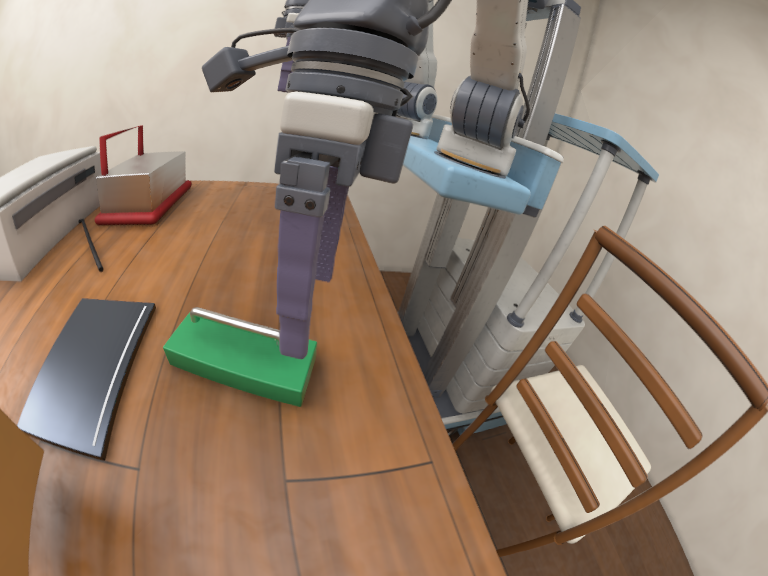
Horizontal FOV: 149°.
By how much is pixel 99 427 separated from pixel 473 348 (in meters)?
0.877

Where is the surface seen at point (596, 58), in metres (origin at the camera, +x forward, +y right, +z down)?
(1.173, 1.469, -1.587)

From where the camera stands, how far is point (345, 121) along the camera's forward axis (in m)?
0.109

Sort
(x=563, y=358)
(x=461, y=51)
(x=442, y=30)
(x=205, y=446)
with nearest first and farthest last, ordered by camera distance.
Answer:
(x=205, y=446), (x=563, y=358), (x=442, y=30), (x=461, y=51)

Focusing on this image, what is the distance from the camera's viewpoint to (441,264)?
0.925 meters

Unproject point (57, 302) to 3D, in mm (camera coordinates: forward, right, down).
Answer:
(240, -498, 22)

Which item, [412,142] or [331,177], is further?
[412,142]

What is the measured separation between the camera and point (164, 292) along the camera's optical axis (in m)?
0.337

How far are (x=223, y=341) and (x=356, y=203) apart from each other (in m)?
1.465

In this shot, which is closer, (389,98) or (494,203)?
(389,98)

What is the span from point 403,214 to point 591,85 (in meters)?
1.668

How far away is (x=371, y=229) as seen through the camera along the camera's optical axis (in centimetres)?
176.0

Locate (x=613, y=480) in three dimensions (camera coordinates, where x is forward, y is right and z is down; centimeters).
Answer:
(45.1, 57.3, 48.1)

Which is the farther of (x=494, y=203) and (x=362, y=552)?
(x=494, y=203)

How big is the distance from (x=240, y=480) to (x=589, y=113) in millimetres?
2335

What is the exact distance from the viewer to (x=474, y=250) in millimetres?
692

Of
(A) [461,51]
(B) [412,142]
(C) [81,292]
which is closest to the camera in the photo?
(C) [81,292]

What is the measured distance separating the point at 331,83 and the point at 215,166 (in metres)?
1.558

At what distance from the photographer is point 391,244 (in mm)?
1862

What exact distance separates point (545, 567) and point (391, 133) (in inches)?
51.97

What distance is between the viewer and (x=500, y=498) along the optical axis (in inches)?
33.08

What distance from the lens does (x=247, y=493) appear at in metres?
0.182

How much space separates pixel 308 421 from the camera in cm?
25.8
